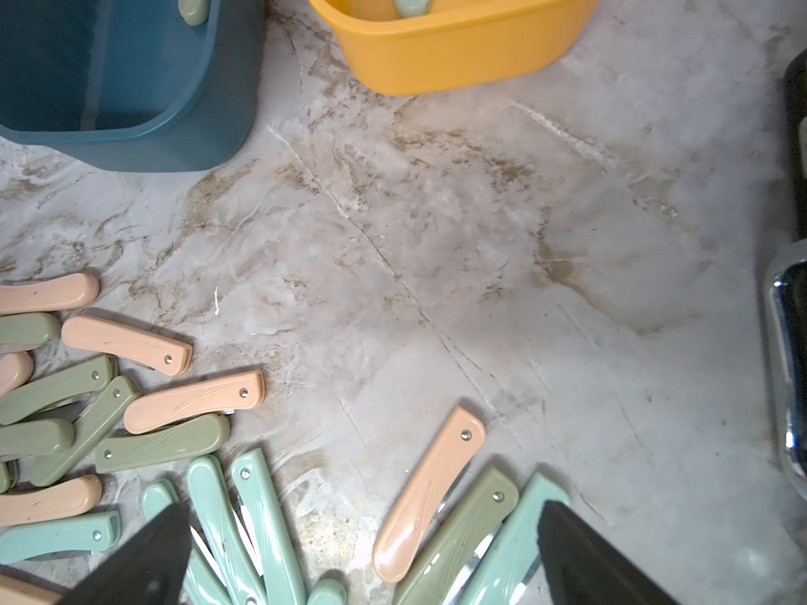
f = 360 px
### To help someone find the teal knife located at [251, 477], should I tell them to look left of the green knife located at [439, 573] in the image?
yes

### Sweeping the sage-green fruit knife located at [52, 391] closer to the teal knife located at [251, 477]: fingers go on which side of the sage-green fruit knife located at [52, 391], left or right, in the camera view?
left

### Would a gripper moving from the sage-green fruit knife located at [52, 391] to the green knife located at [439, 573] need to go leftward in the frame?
no

